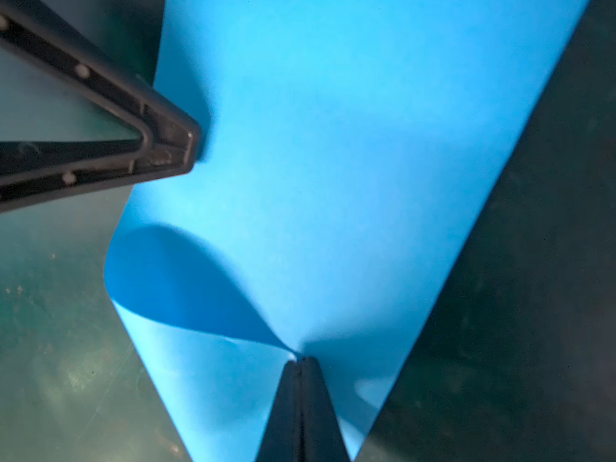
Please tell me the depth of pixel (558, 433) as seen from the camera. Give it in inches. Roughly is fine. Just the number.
3

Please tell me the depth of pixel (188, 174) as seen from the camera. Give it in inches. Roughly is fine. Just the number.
4

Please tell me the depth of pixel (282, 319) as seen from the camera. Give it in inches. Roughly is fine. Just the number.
4

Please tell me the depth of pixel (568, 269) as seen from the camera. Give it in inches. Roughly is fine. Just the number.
3

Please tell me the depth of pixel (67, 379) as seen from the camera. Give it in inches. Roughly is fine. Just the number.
6

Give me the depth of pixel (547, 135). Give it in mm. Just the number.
66

